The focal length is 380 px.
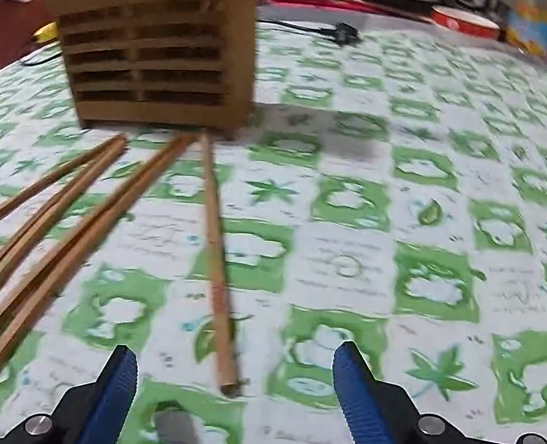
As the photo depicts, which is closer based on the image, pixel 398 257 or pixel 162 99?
pixel 398 257

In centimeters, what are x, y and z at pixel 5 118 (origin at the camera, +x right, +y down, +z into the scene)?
(-27.6, -11.7, 31.1)

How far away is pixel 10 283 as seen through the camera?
15.8 centimetres

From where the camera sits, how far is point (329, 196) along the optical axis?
0.209 m

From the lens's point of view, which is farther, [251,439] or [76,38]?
[76,38]

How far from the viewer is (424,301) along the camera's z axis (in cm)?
15.6

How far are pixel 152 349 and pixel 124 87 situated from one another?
0.199m

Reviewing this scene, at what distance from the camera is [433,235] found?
18.8 cm

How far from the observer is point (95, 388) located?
79 millimetres

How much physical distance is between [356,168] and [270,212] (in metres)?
0.069

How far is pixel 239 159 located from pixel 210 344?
0.433 ft

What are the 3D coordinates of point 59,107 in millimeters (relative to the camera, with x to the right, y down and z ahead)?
(-207, -119, 317)

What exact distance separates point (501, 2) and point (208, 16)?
76.6 cm

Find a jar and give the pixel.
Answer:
(535, 11)

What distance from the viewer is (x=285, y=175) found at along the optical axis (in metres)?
0.224

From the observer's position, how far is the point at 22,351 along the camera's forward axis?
5.15 inches

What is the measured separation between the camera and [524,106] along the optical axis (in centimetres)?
34.7

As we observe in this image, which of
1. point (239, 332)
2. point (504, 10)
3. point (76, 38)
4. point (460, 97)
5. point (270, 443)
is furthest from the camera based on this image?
point (504, 10)
